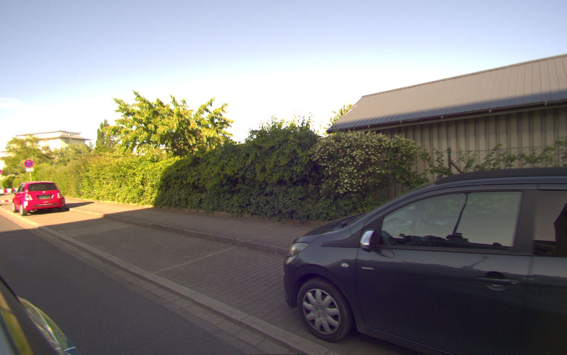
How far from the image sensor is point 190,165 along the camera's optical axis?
34.8 ft

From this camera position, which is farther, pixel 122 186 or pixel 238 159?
pixel 122 186

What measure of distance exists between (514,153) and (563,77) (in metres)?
1.46

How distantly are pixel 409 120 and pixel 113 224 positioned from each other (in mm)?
9506

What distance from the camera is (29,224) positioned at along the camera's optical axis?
35.1ft

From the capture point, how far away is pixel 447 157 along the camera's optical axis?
6129 mm

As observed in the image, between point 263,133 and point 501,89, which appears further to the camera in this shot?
point 263,133

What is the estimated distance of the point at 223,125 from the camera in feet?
51.1

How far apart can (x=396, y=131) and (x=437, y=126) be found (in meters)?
0.85

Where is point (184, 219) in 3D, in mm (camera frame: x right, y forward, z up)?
(-2988, 9290, -1307)

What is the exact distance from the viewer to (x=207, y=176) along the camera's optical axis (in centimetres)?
982

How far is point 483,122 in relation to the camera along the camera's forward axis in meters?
5.70

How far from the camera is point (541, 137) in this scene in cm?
516

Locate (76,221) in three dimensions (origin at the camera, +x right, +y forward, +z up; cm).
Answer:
(-753, 1096, -162)

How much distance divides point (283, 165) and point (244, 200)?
6.77ft

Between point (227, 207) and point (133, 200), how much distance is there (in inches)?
264

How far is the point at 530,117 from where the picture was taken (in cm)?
525

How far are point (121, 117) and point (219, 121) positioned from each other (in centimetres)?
470

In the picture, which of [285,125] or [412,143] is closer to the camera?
[412,143]

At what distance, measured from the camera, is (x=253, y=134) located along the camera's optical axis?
26.4 ft

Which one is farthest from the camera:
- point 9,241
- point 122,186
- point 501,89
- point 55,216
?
point 122,186

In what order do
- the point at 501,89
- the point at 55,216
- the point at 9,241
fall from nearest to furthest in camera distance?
the point at 501,89
the point at 9,241
the point at 55,216

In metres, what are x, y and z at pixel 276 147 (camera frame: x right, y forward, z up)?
(-0.06, 7.87, 0.75)
